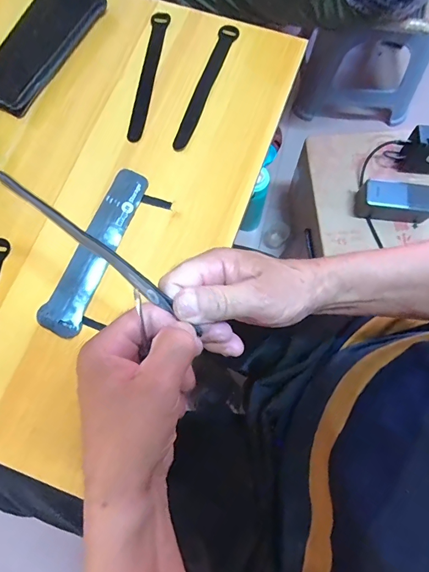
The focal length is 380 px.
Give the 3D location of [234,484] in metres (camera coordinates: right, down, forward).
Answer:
(0.021, 0.213, 0.406)

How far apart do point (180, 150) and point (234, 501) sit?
40.3 centimetres

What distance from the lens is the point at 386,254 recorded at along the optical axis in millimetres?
316

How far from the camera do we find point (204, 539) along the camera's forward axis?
37.8cm

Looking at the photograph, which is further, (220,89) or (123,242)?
(220,89)

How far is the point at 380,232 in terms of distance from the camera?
71.5 centimetres

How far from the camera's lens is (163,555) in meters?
0.231

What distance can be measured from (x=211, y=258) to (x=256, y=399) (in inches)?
9.21

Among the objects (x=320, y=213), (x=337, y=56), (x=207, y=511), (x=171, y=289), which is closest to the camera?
(x=171, y=289)

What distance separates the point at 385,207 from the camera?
675mm

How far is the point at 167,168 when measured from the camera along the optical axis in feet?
1.489

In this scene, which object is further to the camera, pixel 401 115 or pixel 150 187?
pixel 401 115

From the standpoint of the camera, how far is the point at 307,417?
1.422 feet

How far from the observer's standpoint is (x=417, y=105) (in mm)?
1441

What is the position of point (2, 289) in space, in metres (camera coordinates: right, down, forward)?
(-0.236, 0.004, 0.422)

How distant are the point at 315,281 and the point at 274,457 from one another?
235 millimetres

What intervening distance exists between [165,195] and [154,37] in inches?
9.23

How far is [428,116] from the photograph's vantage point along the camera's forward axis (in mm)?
1513

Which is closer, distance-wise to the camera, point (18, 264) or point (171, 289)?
point (171, 289)

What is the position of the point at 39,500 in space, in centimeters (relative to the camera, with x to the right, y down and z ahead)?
(-17.4, 21.5, 37.8)

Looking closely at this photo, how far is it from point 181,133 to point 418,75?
28.47 inches

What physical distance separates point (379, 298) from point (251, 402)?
0.664ft

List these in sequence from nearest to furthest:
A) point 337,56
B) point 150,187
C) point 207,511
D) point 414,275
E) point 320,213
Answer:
point 414,275, point 207,511, point 150,187, point 320,213, point 337,56
